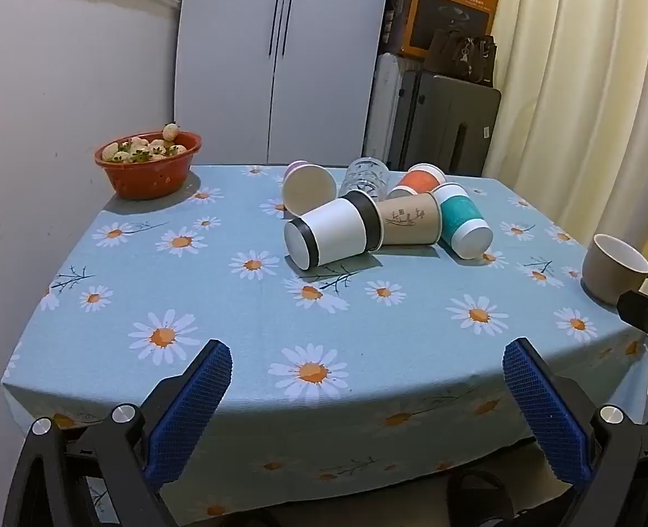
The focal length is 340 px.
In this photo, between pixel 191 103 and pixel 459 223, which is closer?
pixel 459 223

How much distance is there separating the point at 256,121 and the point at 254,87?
7.02 inches

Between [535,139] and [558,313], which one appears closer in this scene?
[558,313]

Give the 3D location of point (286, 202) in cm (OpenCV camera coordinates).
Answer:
(-5.1, -8.1, 45.3)

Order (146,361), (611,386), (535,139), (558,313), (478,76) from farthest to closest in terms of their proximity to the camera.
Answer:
(478,76) > (535,139) > (611,386) > (558,313) > (146,361)

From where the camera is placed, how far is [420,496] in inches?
19.97

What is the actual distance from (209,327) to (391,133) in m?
1.466

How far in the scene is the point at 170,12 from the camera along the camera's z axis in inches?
45.11

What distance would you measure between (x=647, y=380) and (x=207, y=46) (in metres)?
1.900

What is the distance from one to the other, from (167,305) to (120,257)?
11.5 centimetres

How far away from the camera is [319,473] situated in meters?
0.310

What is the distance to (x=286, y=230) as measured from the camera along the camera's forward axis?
358mm

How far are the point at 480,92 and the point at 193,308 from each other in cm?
135.5

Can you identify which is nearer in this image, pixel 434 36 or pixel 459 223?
pixel 459 223

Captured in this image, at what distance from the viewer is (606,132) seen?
2.409 feet

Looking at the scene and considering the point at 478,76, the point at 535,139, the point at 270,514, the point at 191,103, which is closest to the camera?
the point at 270,514

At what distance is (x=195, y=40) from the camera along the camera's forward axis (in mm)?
1301

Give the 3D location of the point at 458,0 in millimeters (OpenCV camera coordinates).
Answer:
(555, -1172, 1096)

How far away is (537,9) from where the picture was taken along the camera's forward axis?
871 mm

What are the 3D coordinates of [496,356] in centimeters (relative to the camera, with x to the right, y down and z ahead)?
(15.5, 8.8, 27.6)

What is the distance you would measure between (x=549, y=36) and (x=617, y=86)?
1.349 feet

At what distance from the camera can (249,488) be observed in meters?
0.299

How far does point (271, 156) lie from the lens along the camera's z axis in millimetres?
1721
